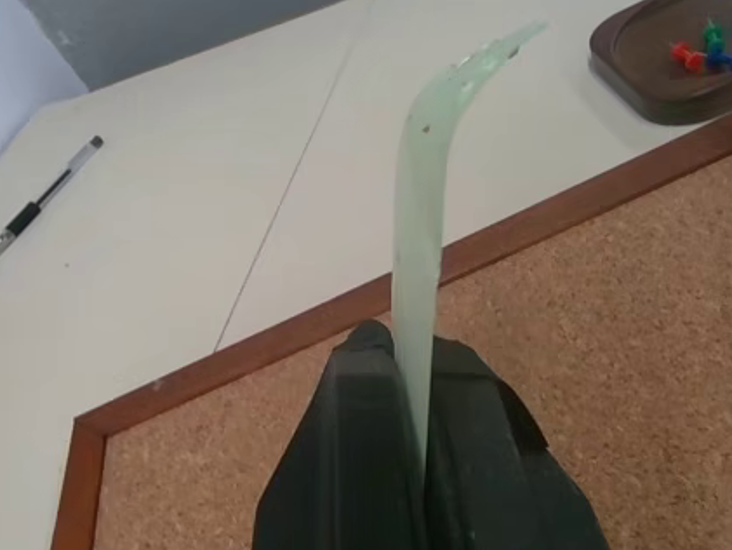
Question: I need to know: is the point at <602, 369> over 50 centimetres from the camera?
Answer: no

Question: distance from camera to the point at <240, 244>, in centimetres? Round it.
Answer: 35 centimetres

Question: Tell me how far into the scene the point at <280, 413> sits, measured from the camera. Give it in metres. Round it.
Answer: 0.24 metres

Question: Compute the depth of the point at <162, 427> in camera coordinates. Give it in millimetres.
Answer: 257 millimetres

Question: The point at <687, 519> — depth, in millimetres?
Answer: 158 millimetres

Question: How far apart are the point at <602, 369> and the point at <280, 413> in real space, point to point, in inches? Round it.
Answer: 4 inches

